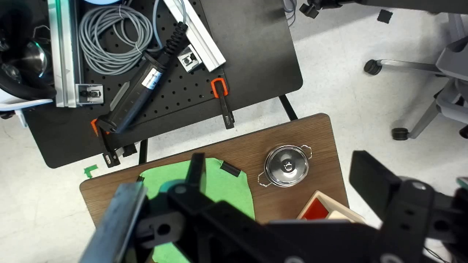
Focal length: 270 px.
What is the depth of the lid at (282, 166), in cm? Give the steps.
Real size ≈ 10.2 cm
Endpoints: (265, 166), (308, 166)
Apparent size = 308 - 265 = 43 px
Depth = focal length × real size / apparent size = 270 × 10.2 / 43 = 64.0 cm
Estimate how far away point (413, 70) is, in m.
1.271
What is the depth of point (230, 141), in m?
0.652
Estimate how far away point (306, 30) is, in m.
1.237
